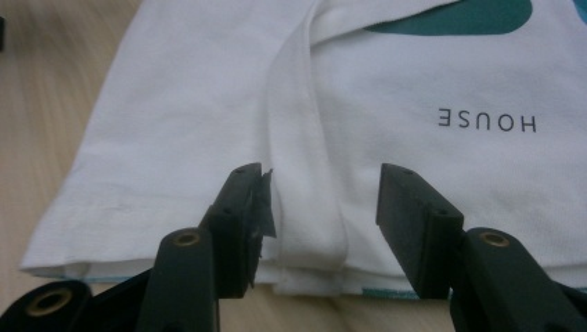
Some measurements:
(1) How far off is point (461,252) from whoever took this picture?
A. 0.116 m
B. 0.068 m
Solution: B
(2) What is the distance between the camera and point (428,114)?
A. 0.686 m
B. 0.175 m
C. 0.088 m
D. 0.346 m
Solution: B
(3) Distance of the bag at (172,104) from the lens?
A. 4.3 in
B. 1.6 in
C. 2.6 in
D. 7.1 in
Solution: D
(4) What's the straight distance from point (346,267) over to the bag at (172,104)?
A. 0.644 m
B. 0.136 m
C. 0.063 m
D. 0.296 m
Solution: B
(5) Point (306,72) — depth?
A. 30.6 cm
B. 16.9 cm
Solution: B
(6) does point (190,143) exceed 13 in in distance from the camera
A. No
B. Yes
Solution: A
